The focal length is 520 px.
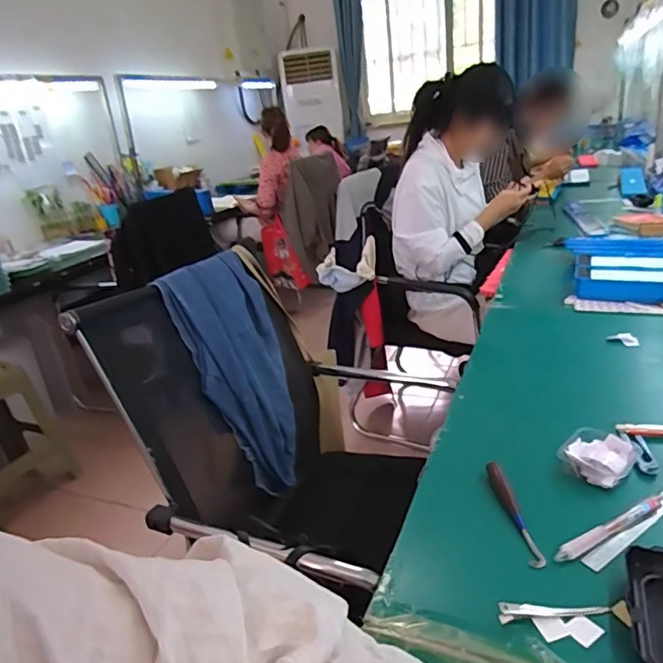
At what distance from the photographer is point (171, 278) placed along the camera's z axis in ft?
2.884

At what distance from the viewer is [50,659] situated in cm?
18.0

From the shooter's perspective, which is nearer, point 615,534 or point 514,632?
point 514,632

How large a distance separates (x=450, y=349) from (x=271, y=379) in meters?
0.971

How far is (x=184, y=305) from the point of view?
2.872 feet

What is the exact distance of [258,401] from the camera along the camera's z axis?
36.71 inches

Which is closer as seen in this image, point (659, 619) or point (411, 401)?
point (659, 619)

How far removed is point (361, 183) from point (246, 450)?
3.973ft

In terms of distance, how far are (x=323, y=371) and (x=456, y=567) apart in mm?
718

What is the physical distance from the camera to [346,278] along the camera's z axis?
175.1 centimetres

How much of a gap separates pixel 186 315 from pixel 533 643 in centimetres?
67.3

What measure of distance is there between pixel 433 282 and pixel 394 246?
0.192 metres

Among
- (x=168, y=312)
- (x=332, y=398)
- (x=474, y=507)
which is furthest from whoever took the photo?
(x=332, y=398)

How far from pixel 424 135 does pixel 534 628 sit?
1.624m

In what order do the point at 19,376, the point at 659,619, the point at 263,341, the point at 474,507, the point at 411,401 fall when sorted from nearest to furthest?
the point at 659,619 < the point at 474,507 < the point at 263,341 < the point at 19,376 < the point at 411,401

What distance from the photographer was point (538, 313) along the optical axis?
1026 millimetres

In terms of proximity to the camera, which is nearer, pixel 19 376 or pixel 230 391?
pixel 230 391

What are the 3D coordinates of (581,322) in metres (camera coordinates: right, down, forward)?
(0.459, -0.016, 0.962)

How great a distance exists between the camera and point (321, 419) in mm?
1208

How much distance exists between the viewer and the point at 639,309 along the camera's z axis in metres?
0.997

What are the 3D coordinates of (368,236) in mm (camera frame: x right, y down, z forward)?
(125, -324, 1779)

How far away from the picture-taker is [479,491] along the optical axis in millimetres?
567

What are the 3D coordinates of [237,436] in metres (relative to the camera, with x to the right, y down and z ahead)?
(-0.164, 0.183, 0.914)
